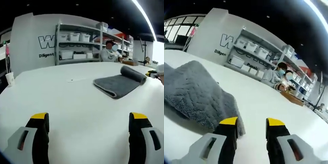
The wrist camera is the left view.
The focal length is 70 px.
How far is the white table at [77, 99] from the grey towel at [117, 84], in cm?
Roughly 20.4 centimeters.

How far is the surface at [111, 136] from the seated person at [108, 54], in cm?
Roughly 168.6 centimeters.

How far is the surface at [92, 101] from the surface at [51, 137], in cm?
Roughly 15.7 centimeters.

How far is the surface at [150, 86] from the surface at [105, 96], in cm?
Roughly 33.5 centimeters.

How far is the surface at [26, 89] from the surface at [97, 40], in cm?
Roughly 326.7 centimeters.

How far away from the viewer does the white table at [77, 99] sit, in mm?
Roughly 233 millimeters.

